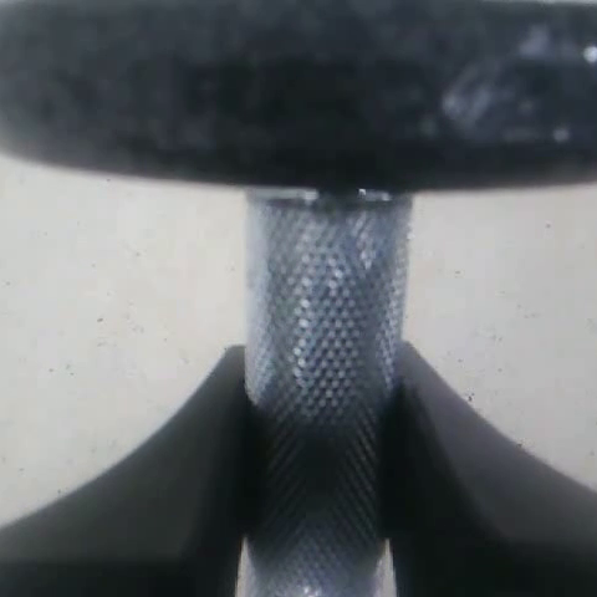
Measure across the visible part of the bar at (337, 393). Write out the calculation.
True span ≈ 2.4 cm
Endpoints: (246, 393), (390, 394)
Span in pixels = √((390 - 246)² + (394 - 393)²) = 144 px
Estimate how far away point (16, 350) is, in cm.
25.5
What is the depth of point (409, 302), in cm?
22.6
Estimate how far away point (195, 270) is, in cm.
25.0
